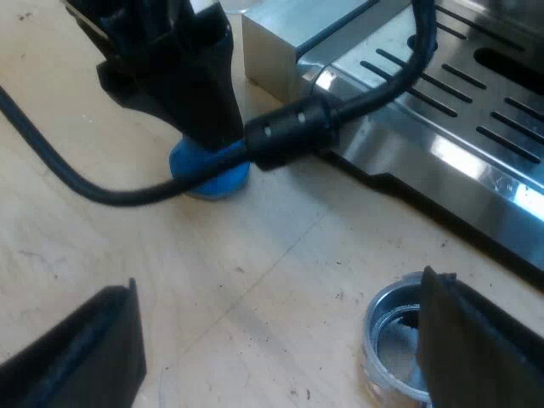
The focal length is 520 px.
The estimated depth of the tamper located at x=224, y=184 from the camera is 31.6 cm.
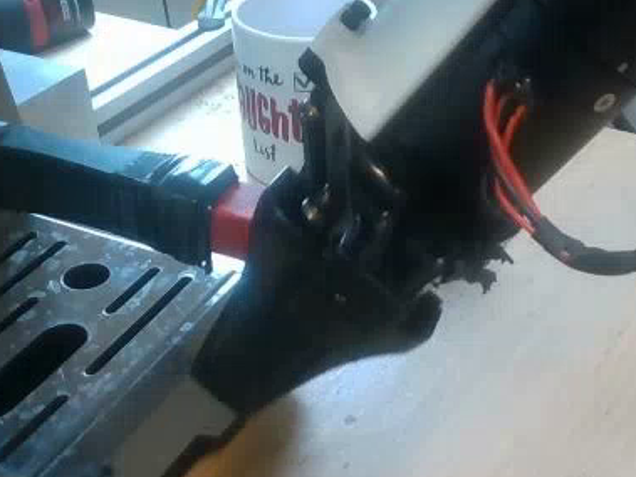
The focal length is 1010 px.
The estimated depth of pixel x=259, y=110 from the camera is 58.4 cm.
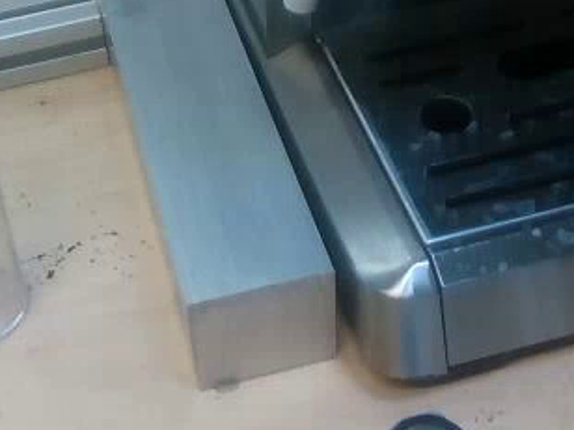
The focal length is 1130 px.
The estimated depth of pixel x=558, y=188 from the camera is 38.6 cm.
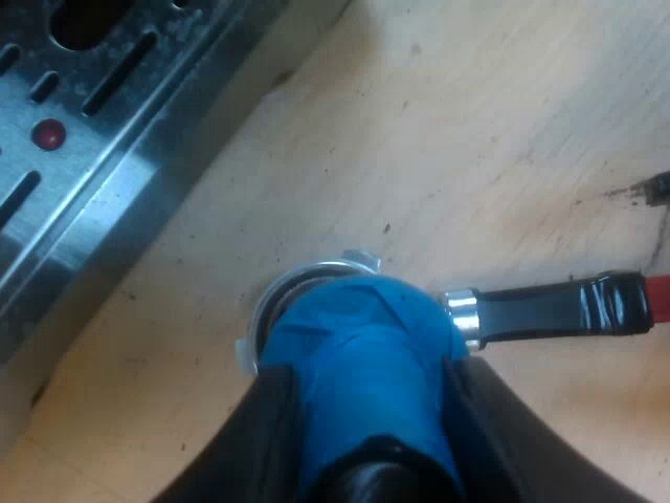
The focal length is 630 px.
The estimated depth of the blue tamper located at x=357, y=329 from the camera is 13.2 cm.
